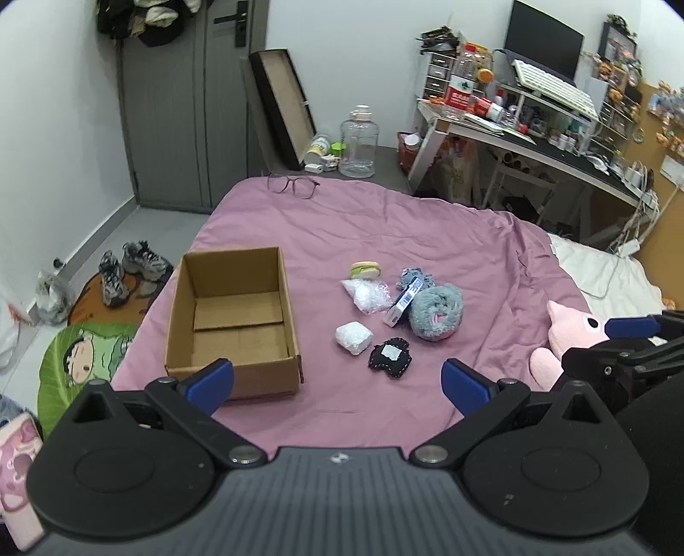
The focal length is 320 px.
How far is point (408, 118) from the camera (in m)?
1.143
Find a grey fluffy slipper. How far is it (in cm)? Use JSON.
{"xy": [435, 312], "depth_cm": 45.6}
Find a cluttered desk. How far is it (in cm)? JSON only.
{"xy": [534, 145], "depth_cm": 77.4}
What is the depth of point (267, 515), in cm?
4.0
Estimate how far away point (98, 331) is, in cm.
91.6
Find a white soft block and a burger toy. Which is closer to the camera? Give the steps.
White soft block: at (353, 337), depth ≈ 45.3 cm
Burger toy: at (366, 269), depth ≈ 54.7 cm
Comparison: 45.3 < 54.7
Answer: white soft block
